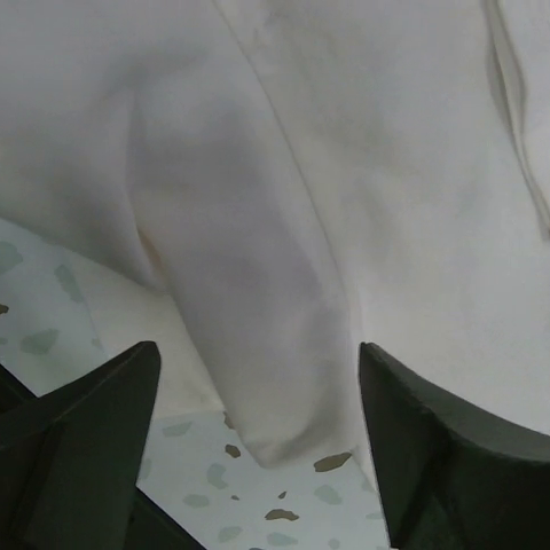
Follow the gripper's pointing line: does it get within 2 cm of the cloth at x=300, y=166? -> nope
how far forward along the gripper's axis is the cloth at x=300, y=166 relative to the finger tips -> 5.4 cm
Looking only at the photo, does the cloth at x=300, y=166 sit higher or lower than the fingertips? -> higher
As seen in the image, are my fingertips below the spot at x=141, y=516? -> nope
